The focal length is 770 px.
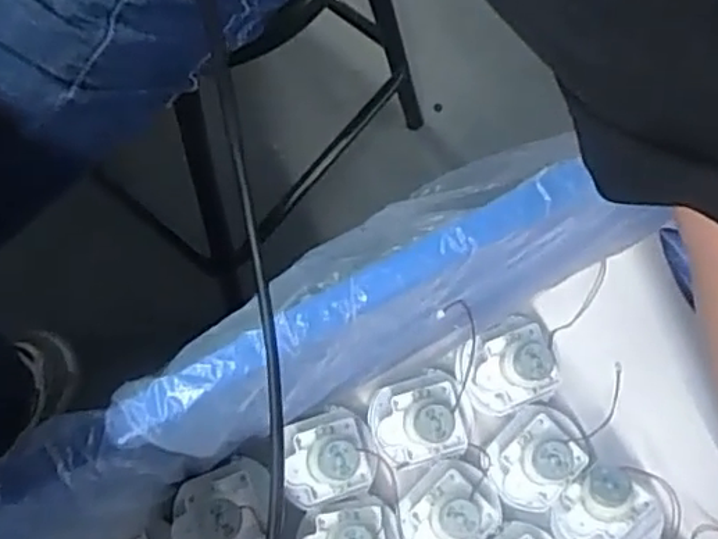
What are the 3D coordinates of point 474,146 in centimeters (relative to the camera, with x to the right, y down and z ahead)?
(15.3, -16.2, 103.7)

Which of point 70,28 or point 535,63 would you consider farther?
point 535,63

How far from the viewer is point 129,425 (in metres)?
0.34

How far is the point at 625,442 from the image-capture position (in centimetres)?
54.8

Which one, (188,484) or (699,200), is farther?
(188,484)

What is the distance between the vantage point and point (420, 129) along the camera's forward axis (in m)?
1.02

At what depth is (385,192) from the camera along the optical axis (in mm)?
997

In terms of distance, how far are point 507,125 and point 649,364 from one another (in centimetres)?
54.4

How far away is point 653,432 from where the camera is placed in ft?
1.81

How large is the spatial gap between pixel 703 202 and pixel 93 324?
2.465ft

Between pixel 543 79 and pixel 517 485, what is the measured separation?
2.280 ft

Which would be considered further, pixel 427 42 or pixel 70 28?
pixel 427 42

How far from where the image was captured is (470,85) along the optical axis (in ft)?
3.41

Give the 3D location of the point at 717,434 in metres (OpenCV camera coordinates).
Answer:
(0.258, 0.119, 0.551)

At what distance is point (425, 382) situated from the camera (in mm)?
529

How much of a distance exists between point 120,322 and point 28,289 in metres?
0.11

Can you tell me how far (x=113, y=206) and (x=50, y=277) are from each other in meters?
0.11

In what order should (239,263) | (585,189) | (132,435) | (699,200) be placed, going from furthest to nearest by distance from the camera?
(239,263) > (585,189) > (132,435) > (699,200)

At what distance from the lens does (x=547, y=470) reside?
18.76 inches

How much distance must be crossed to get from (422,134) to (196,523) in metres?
0.67

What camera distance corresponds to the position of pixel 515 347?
0.50 m

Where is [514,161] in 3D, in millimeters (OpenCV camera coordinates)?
(100, -69, 502)

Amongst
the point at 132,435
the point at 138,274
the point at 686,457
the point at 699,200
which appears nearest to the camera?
the point at 699,200
